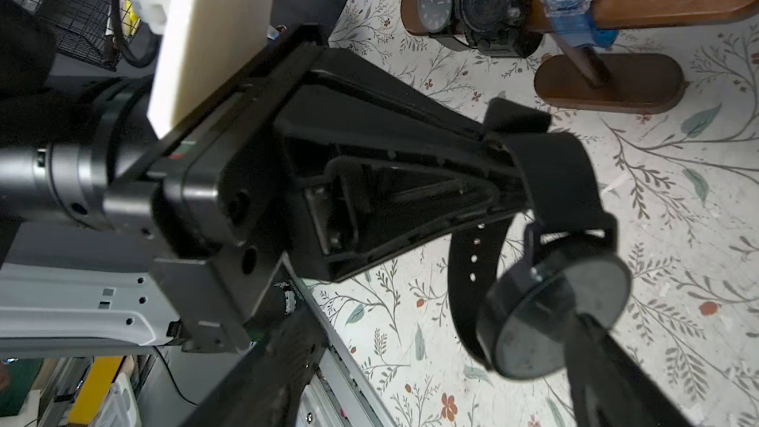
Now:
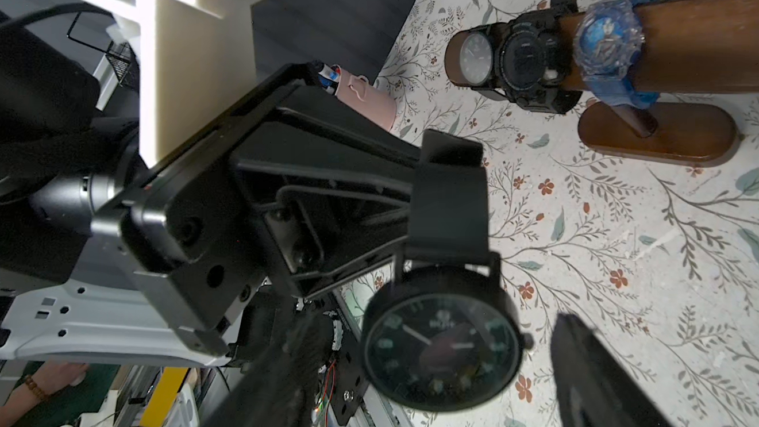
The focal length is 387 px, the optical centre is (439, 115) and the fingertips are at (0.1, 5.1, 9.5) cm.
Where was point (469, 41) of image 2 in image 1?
out of view
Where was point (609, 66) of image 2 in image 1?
[572, 0]
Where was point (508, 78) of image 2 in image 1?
[469, 20]
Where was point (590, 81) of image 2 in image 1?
[554, 17]
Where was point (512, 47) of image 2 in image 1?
out of view
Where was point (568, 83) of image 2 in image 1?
[530, 22]
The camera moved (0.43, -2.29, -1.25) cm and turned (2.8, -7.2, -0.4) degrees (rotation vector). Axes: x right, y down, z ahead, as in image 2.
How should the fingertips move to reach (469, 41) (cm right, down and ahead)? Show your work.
Same point in image 1: out of view, so can't triangulate
Depth by eye ~ 31.4 cm
Right of the camera ~ 2.5 cm
Down from the camera ~ -5.6 cm
Offset = (right, down, depth) - fingertips = (2.5, -5.6, 31.4) - (0.1, 5.1, 9.5) = (2.4, -10.7, 21.9) cm
Is that point where the fingertips would close? no
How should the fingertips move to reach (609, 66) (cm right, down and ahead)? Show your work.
Same point in image 1: (572, 0)
Lens distortion: small, but non-square pixels can throw off triangulation
Depth by eye ~ 21.6 cm
Right of the camera ~ 9.5 cm
Down from the camera ~ -2.5 cm
Offset = (right, down, depth) - fingertips = (9.5, -2.5, 21.6) - (0.1, 5.1, 9.5) = (9.4, -7.6, 12.1) cm
Is that point where the fingertips would close? no
